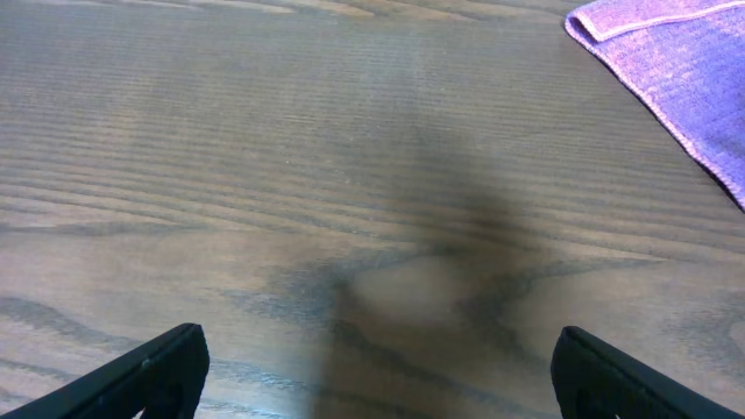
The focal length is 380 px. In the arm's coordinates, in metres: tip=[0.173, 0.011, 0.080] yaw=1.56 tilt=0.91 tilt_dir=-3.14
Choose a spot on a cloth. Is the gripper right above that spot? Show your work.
Cloth: at (668, 42)
Spot straight below the gripper: (376, 368)
Error right in the picture ~ 0.207 m
Error up in the picture ~ 0.213 m
Picture right, in the arm's axes = (cos(yaw), sin(yaw)) = (cos(1.56), sin(1.56)) = (0.011, 1.000)
Picture up, in the arm's axes = (-sin(yaw), cos(yaw)) = (-1.000, 0.011)
Move = error right * picture right + error up * picture up = 0.207 * (0.011, 1.000) + 0.213 * (-1.000, 0.011) = (-0.211, 0.209) m
Goal = tip + move = (0.173, 0.011) + (-0.211, 0.209) = (-0.038, 0.220) m
Distance to move = sqrt((-0.211)**2 + 0.209**2) = 0.297 m
Lined up (within 0.02 m)? 0.297 >= 0.02, so no
